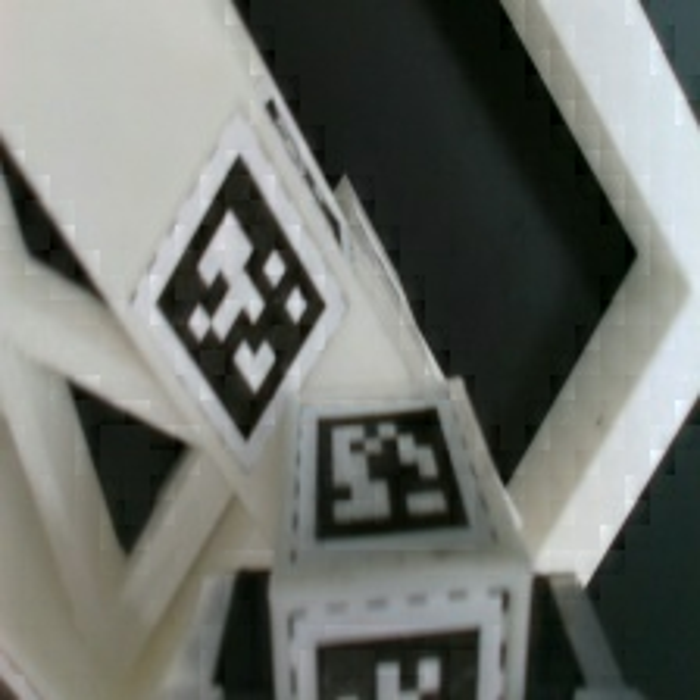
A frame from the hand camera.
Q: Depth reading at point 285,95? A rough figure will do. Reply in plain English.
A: The z-distance from the camera to point 285,95 is 0.17 metres.
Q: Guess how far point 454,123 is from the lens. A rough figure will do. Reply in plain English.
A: In camera coordinates, point 454,123 has a depth of 0.18 metres.
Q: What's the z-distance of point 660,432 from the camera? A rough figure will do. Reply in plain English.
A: The z-distance from the camera to point 660,432 is 0.17 metres.
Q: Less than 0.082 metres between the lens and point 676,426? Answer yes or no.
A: no
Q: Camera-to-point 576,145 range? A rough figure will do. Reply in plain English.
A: The estimated depth of point 576,145 from the camera is 0.18 metres.
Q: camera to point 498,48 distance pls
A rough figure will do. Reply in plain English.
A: Relative to the camera, point 498,48 sits at a depth of 0.17 metres.
